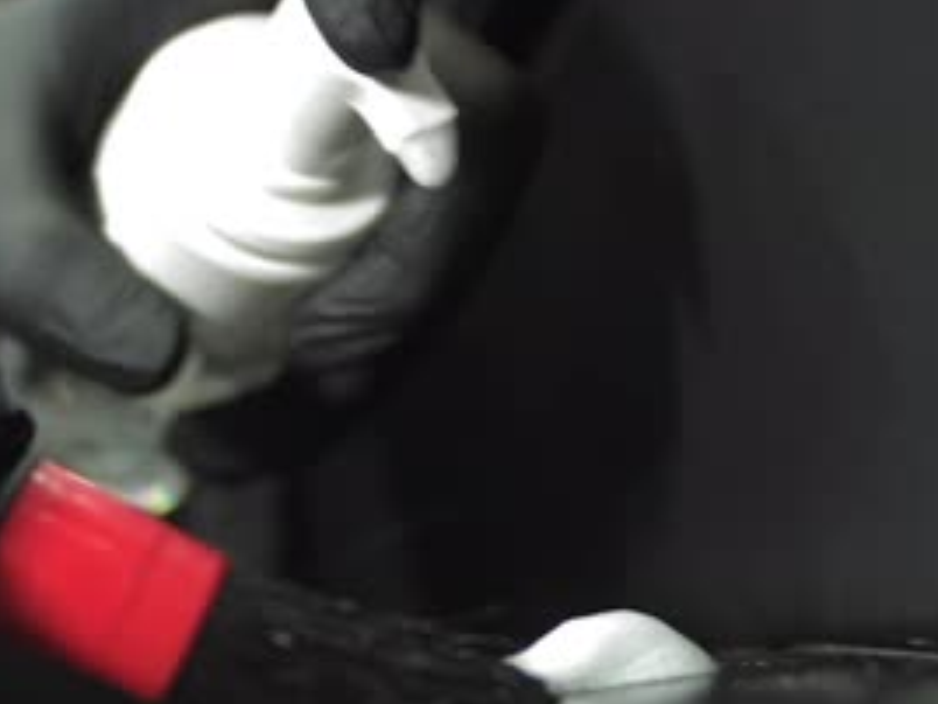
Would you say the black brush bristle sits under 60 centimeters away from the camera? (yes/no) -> Yes.
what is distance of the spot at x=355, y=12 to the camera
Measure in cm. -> 29.0
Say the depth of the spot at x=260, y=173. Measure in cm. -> 31.0
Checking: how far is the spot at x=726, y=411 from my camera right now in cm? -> 30.5
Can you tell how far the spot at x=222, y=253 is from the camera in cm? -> 32.0
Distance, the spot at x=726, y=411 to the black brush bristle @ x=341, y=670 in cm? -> 8.8
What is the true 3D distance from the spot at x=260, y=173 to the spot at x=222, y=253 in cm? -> 1.8
